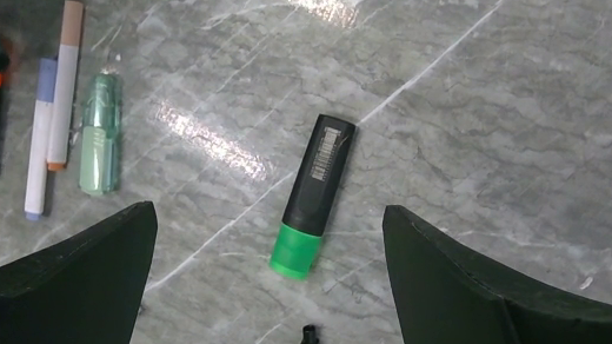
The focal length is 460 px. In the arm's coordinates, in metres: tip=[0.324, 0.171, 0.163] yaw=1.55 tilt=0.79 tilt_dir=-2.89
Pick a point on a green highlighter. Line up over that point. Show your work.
Green highlighter: pixel (316, 194)
Going straight down, the gripper lands at: (338, 160)
Error right in the picture: about -0.014 m
Error up in the picture: about -0.021 m
Picture right, in the arm's axes = (cos(yaw), sin(yaw)) = (cos(1.55), sin(1.55)) = (0.021, 1.000)
Picture up, in the arm's axes = (-sin(yaw), cos(yaw)) = (-1.000, 0.021)
Move = error right * picture right + error up * picture up = -0.014 * (0.021, 1.000) + (-0.021) * (-1.000, 0.021) = (0.021, -0.014) m
New position = tip + move = (0.324, 0.171) + (0.021, -0.014) = (0.345, 0.157) m
Distance to move = sqrt(0.021^2 + (-0.014)^2) = 0.025 m
Lined up to begin with (within 0.02 m)? 0.025 >= 0.02, so no
